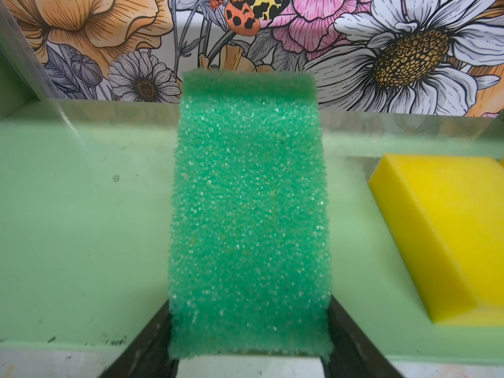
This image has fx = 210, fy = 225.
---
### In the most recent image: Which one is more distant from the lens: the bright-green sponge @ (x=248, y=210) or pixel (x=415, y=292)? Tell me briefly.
It's pixel (x=415, y=292).

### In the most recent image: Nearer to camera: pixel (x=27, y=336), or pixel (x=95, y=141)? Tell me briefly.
The nearer one is pixel (x=27, y=336).

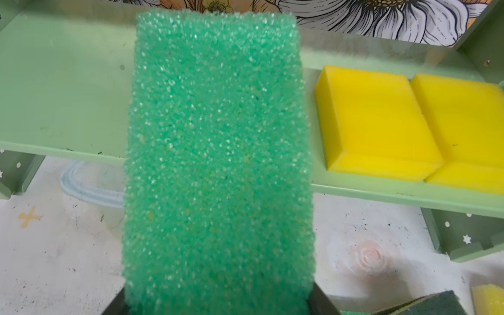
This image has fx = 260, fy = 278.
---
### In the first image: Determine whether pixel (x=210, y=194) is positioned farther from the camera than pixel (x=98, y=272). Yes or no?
no

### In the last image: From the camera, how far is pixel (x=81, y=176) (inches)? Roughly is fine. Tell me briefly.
Close to 12 in.

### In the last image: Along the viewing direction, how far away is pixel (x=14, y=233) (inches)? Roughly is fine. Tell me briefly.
Depth: 10 in.

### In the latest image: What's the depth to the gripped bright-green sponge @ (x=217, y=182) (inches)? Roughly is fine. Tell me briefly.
Estimated at 3 in.

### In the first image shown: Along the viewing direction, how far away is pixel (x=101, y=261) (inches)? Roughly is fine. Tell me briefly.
About 5 in from the camera.

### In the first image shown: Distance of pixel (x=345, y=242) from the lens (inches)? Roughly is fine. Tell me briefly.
Maybe 5 in.

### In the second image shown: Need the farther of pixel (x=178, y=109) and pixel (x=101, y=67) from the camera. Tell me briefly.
Looks like pixel (x=101, y=67).

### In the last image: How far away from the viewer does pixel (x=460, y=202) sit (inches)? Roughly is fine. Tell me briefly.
Roughly 8 in.

